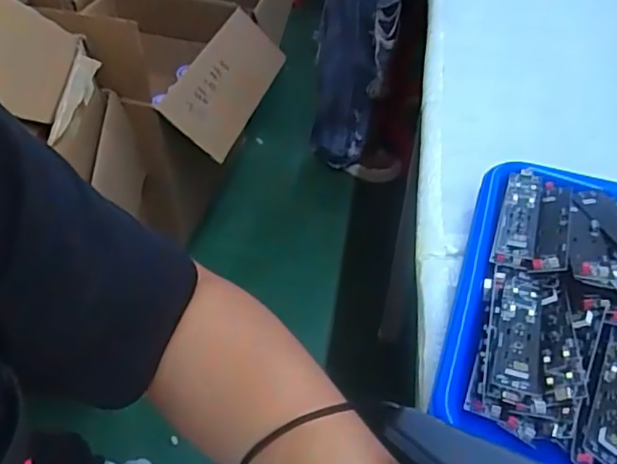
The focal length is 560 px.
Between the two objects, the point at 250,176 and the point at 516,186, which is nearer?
the point at 516,186

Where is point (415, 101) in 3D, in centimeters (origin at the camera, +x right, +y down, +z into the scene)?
(30.3, -37.1, 160.3)

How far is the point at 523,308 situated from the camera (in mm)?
353

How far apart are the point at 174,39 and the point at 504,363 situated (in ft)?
4.548

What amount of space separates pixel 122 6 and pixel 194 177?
0.574 metres

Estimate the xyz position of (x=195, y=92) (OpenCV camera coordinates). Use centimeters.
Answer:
(-24.5, -30.1, 122.0)

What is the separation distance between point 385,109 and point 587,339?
140.4 cm

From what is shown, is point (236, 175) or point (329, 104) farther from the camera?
point (236, 175)

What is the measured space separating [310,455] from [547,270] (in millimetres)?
201

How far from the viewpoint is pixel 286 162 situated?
1718mm

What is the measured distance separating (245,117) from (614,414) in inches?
41.74

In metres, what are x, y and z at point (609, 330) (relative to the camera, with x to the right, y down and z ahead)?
(0.185, 0.060, 0.346)

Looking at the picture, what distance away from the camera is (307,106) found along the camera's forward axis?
1.587 meters

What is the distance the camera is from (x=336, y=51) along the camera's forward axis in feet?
4.618

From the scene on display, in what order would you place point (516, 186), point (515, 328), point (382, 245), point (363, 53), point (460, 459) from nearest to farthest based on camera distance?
point (460, 459) → point (515, 328) → point (516, 186) → point (363, 53) → point (382, 245)

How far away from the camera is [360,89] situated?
1.419 meters

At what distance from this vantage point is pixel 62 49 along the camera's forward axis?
958mm

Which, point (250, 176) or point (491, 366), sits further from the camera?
point (250, 176)

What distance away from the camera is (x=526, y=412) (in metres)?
0.309

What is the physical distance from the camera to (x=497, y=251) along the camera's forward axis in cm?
38.0

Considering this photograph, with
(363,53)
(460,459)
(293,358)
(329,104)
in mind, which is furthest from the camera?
(329,104)

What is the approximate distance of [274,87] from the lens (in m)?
1.648

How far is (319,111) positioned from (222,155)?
47.8 cm
